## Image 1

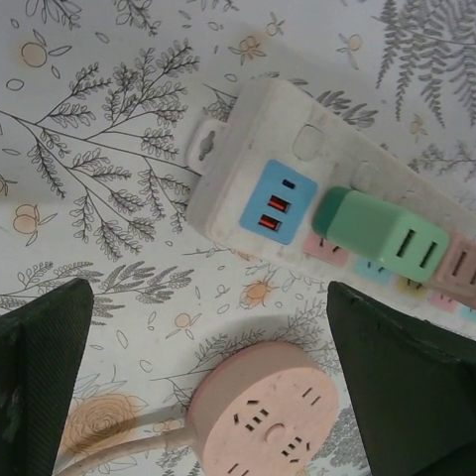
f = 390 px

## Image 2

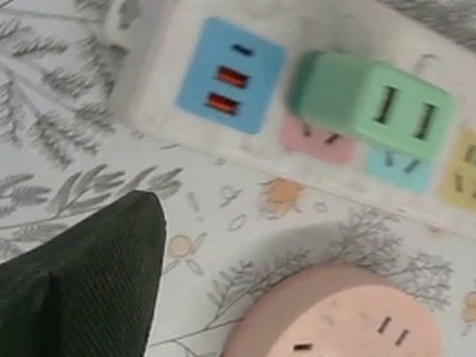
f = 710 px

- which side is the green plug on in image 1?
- Right.
